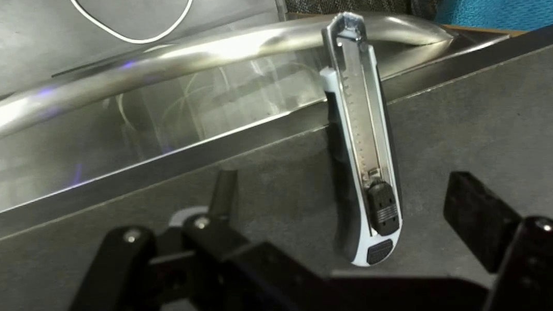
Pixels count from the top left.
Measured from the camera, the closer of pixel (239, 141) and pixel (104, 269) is pixel (104, 269).
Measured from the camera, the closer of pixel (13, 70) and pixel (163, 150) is pixel (163, 150).
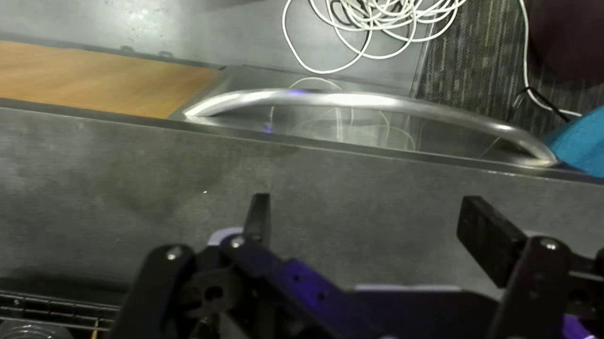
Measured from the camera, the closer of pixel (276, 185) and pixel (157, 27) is pixel (276, 185).
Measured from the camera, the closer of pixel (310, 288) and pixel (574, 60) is pixel (310, 288).
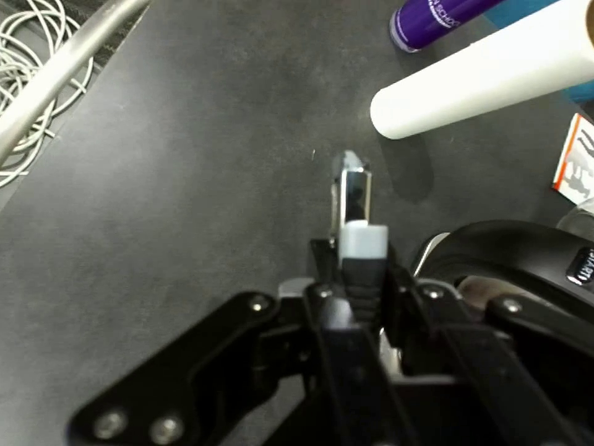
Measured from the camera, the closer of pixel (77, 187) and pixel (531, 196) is pixel (77, 187).
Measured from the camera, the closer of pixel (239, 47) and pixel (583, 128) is pixel (239, 47).
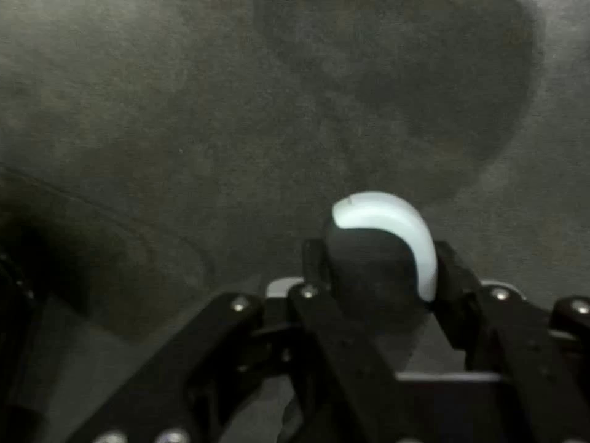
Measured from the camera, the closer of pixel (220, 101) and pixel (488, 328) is pixel (488, 328).
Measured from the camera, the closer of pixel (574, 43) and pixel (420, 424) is pixel (420, 424).
